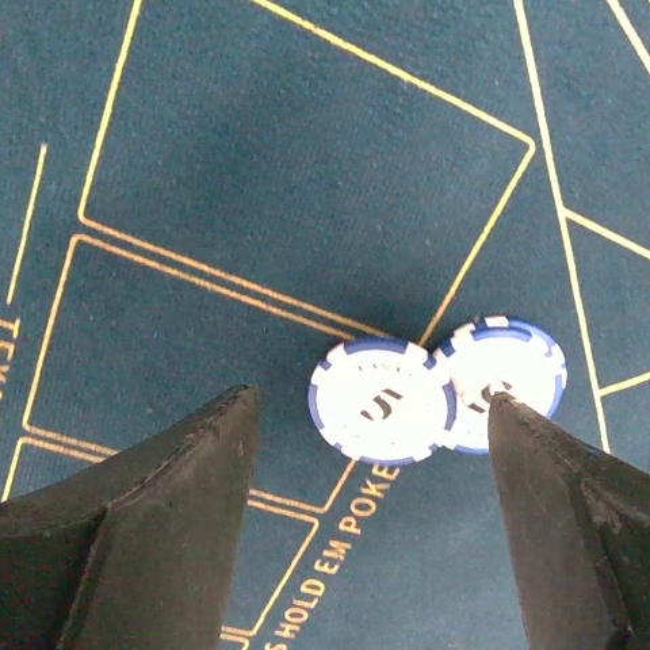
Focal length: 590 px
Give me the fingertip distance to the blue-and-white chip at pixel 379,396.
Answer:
~7 millimeters
